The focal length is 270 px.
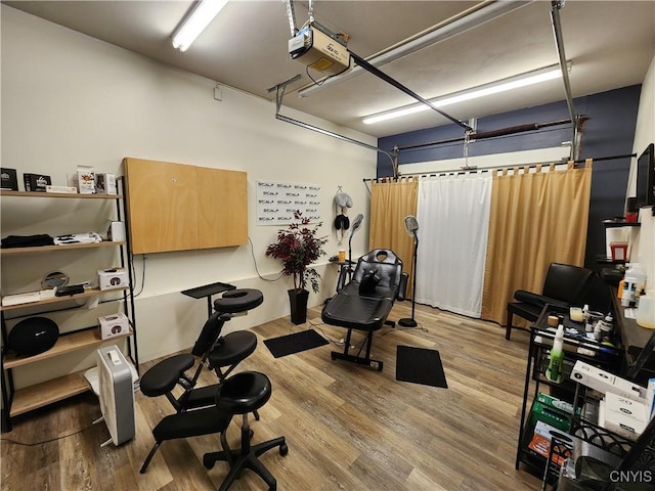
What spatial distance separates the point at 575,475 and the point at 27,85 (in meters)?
4.02

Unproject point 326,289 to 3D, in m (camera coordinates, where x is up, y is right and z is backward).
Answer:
(-0.75, -0.01, -4.60)

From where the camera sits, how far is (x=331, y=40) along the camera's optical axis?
5.05ft

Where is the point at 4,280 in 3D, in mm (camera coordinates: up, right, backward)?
(-261, -2391, -2020)

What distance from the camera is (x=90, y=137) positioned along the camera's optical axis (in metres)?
2.33

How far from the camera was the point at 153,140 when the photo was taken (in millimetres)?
2676

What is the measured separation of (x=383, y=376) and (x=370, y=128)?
3.89 meters

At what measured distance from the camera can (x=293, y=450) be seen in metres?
1.78

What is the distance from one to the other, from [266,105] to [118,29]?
1.64 meters

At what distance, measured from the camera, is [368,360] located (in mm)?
2738

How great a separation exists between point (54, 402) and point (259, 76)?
342cm

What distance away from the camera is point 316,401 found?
2.24 m

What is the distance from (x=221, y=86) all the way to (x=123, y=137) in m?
1.22

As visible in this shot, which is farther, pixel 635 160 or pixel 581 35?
pixel 635 160

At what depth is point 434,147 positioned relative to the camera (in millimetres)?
4543

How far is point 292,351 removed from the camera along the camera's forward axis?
3.01 metres

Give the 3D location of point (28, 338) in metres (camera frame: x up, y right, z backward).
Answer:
(-0.65, -2.09, -1.90)

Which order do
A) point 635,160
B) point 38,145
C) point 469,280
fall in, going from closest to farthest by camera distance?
point 38,145
point 635,160
point 469,280

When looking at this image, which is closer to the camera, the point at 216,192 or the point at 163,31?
the point at 163,31

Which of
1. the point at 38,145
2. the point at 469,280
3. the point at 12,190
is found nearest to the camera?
the point at 12,190

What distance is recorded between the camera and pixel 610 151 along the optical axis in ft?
10.3

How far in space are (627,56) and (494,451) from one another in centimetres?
344

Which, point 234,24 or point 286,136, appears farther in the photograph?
point 286,136
